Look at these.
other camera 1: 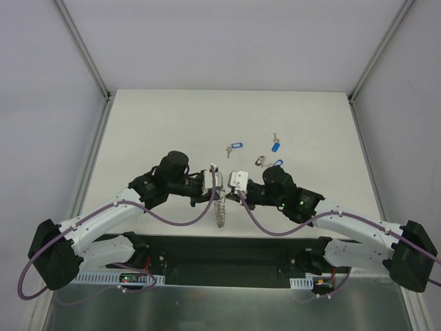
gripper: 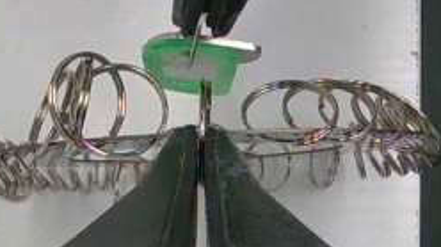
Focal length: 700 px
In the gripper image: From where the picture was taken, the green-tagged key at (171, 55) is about 6.0 in away.
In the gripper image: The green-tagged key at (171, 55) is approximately 0.8 in in width.
